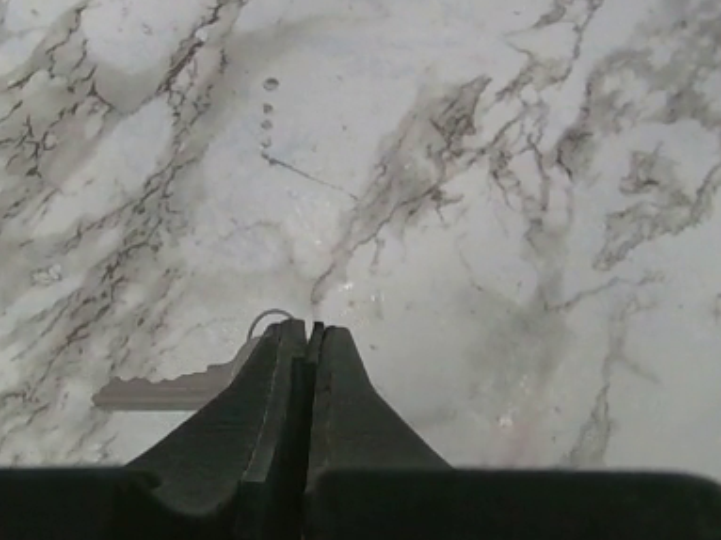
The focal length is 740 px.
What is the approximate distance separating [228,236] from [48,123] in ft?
0.28

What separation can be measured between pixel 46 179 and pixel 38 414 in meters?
0.09

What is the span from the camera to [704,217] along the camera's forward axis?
343 mm

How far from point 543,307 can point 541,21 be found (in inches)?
5.66

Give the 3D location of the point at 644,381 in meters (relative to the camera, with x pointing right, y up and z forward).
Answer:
(0.120, -0.047, 0.314)

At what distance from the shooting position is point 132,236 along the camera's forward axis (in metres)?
0.29

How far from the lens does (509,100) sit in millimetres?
339

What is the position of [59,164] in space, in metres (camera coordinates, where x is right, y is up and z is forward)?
(-0.119, 0.042, 0.288)

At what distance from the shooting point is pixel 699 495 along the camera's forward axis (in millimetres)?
34

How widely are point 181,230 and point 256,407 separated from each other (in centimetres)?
20.3

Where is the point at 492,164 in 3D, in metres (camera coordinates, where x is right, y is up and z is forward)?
(0.058, 0.047, 0.328)

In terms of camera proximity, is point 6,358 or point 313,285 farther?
point 313,285

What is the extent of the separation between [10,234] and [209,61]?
10.9 cm

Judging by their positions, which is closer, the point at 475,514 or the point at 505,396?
the point at 475,514

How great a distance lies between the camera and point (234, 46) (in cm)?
31.8

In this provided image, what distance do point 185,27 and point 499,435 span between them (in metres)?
0.22

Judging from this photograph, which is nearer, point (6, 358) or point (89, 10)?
point (6, 358)

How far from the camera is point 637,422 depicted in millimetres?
308

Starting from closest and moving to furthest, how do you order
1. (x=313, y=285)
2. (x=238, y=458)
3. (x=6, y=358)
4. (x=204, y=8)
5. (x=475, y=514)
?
(x=475, y=514) → (x=238, y=458) → (x=6, y=358) → (x=313, y=285) → (x=204, y=8)

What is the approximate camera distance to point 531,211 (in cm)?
32.5

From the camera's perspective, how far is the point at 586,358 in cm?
31.1

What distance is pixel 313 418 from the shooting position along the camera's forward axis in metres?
0.10

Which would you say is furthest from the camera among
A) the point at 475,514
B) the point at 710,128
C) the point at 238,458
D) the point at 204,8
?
the point at 710,128
